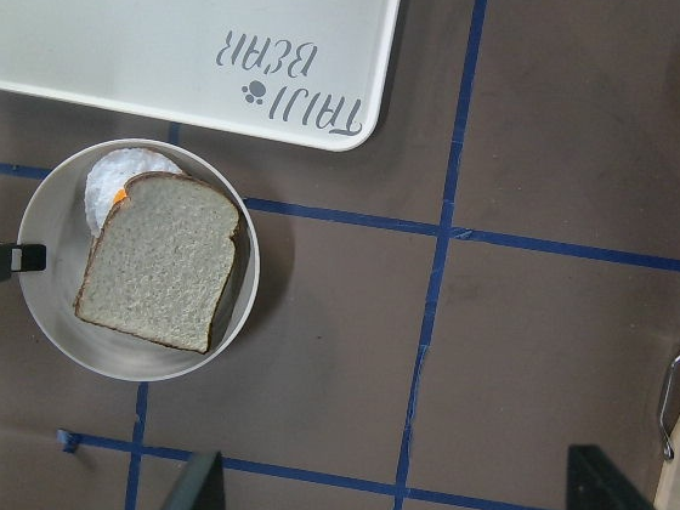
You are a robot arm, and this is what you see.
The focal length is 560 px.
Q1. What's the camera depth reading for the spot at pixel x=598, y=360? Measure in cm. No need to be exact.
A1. 48

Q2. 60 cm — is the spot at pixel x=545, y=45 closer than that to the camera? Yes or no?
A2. Yes.

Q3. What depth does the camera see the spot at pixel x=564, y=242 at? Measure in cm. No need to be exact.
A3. 48

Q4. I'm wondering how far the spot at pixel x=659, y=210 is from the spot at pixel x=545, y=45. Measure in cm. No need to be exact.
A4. 17

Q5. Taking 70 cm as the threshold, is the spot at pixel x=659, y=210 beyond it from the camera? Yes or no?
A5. No.

